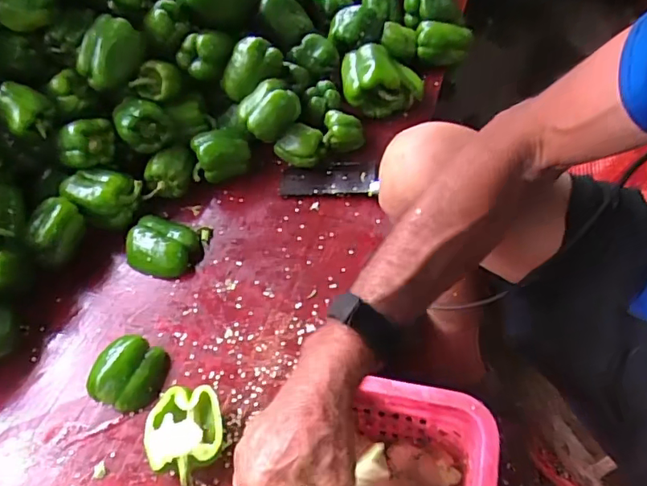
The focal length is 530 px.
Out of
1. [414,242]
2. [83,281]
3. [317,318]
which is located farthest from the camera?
[83,281]

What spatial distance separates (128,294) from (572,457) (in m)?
0.641

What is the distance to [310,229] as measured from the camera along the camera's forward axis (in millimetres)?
691

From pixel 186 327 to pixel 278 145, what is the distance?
0.286 m

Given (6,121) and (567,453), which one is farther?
(567,453)

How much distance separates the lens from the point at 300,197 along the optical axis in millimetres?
711

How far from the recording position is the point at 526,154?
1.236ft

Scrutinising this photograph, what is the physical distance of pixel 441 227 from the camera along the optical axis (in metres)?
0.382

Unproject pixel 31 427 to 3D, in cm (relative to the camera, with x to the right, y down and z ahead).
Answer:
(-31.2, 19.7, 56.3)

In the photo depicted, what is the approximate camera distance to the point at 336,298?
24.62 inches

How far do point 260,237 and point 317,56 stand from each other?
12.73 inches

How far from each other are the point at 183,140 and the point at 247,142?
9.0 centimetres

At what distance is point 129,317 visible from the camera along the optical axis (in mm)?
627

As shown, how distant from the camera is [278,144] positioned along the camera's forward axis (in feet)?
2.435

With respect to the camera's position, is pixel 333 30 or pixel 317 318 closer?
pixel 317 318

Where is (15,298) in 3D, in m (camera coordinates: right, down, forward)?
(-0.366, 0.066, 0.625)

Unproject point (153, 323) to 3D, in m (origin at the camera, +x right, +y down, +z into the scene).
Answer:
(-0.201, 0.095, 0.624)

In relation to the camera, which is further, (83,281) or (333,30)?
(333,30)

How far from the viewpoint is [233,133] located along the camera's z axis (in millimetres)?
732

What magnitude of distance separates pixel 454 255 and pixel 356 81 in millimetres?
455

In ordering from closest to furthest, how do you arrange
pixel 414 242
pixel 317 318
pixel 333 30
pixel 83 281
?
pixel 414 242 < pixel 317 318 < pixel 83 281 < pixel 333 30

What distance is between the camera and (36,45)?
68.1cm

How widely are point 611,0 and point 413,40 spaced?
71.0 cm
